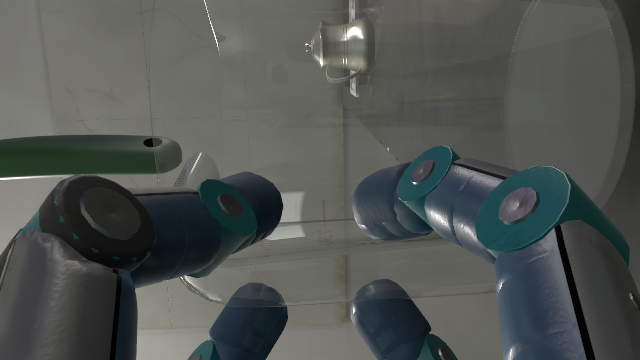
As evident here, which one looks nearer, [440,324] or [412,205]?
[412,205]

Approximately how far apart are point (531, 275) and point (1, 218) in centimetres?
200.8

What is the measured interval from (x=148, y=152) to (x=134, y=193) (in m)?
0.168

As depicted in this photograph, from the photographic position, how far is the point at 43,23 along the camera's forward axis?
1.599m

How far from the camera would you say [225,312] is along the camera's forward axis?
12.5cm

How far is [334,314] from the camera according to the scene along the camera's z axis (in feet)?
6.043

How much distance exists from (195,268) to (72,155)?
0.175m

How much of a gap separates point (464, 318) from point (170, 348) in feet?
3.499

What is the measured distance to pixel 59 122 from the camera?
1.667 m

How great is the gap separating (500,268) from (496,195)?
13 mm

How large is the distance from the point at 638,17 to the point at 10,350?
0.208m

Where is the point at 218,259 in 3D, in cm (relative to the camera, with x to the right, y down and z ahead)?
(-1.9, 1.5, 9.5)

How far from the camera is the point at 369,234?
0.369 feet

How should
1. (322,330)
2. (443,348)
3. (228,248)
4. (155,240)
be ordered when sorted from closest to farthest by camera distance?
(155,240) → (228,248) → (443,348) → (322,330)

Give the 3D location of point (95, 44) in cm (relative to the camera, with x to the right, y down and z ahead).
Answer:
(-70.3, -42.4, 161.7)

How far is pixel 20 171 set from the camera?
23.5 cm

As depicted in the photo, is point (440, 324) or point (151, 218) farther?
point (440, 324)

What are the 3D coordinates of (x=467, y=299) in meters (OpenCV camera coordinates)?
(0.529, 0.428, 1.851)

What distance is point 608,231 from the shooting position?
0.068 meters

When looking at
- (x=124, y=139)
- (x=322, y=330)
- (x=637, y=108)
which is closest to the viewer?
(x=637, y=108)

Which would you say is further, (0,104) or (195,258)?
(0,104)

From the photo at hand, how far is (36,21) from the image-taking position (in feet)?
5.263

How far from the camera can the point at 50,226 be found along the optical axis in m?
0.064
